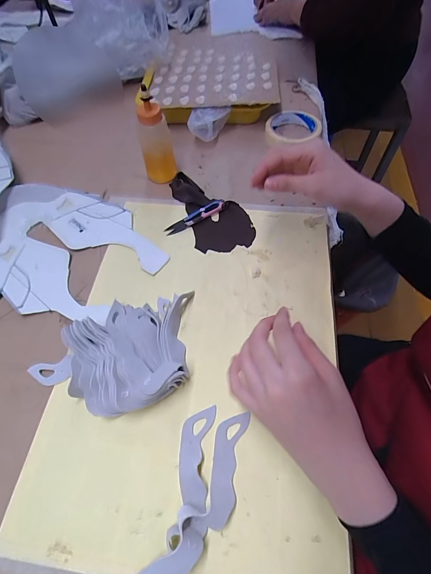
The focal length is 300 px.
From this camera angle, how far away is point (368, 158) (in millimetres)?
1355

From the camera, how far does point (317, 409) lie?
8.82 inches

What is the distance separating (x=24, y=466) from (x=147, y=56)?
2.267 ft

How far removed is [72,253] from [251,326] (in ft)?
0.895

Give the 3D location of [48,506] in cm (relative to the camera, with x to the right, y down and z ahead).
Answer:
(-15.9, 20.9, 28.7)

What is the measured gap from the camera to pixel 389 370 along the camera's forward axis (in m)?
0.428

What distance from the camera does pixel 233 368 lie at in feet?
0.948

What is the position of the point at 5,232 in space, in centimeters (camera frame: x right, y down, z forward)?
(-31.0, -8.0, 44.8)

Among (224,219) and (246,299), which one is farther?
(224,219)

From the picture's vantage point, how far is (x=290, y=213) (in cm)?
46.2

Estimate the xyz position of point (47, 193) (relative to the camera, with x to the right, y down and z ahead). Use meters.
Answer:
(-0.265, -0.148, 0.481)

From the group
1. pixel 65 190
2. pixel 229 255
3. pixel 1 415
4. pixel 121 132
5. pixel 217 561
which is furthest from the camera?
pixel 121 132

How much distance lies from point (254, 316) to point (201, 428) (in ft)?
0.473

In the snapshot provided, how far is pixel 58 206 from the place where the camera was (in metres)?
0.468

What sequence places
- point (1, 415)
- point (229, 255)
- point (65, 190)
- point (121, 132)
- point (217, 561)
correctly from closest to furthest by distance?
point (217, 561) → point (1, 415) → point (229, 255) → point (65, 190) → point (121, 132)

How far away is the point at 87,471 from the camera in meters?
0.302

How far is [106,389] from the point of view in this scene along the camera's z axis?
1.029 ft

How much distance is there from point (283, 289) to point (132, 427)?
24.1 cm

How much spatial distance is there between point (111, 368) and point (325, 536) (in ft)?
0.826

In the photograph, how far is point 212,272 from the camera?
41.5cm

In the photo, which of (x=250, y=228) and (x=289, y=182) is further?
(x=250, y=228)

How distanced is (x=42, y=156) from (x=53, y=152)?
0.85 inches
